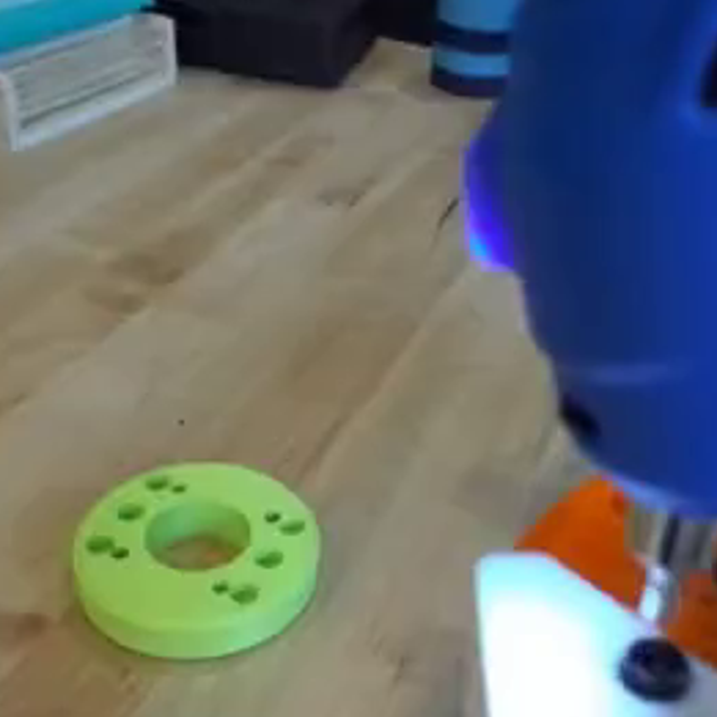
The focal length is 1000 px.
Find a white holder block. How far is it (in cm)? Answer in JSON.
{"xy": [23, 97], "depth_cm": 66.9}
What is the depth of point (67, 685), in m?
0.332
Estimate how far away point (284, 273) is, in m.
0.576
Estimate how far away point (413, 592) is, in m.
0.384
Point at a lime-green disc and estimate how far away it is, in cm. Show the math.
Location: (177, 611)
Edges: (72, 561), (317, 561)
Apparent size = 317 − 72 = 245 px
True size ≈ 8.6 cm
Depth = focal length × true size ÷ apparent size = 1000 × 8.6 ÷ 245 = 35.1 cm
